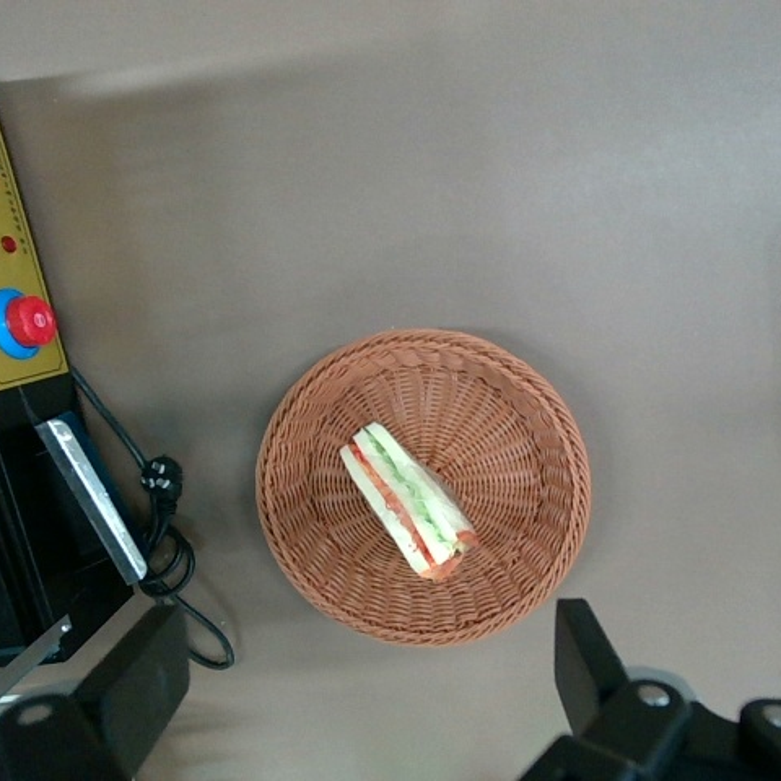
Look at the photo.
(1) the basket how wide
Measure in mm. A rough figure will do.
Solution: 292 millimetres
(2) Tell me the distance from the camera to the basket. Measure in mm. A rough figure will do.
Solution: 557 millimetres
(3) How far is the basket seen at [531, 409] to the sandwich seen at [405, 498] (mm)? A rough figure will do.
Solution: 135 millimetres
